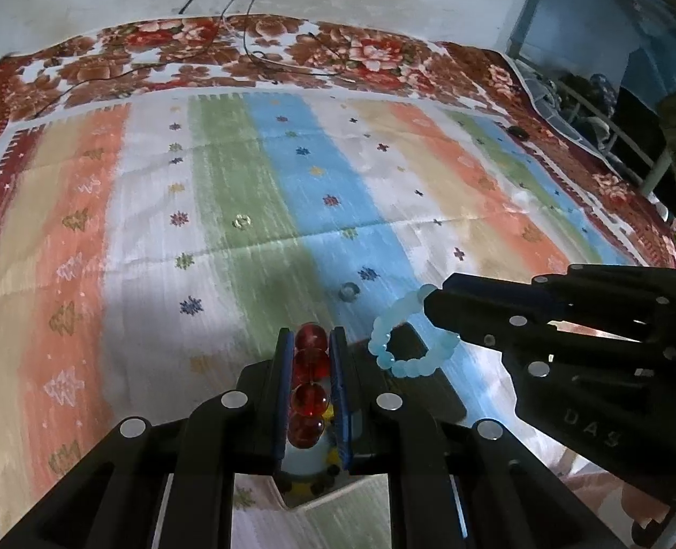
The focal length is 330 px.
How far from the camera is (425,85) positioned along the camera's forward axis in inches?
33.63

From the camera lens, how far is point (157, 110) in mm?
466

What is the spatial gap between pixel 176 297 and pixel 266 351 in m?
0.100

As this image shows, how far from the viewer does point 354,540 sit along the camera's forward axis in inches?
7.48

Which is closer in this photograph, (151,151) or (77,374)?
(77,374)

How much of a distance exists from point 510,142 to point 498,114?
22.0 centimetres

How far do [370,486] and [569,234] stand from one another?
1.947ft

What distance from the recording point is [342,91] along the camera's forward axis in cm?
67.0

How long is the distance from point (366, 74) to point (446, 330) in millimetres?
868

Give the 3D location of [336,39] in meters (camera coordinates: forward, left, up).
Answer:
(0.784, -0.010, 0.683)

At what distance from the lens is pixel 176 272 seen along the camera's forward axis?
29.8 centimetres

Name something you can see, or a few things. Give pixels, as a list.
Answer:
- pale blue bead bracelet (411,337)

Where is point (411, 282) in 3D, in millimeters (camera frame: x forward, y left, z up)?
(366, -83, -9)

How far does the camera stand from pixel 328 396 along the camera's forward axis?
0.374 ft

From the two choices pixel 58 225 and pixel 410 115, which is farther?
pixel 410 115

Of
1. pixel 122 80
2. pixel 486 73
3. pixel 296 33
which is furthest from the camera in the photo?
pixel 486 73

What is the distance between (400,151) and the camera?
539mm

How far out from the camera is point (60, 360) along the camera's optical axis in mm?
205
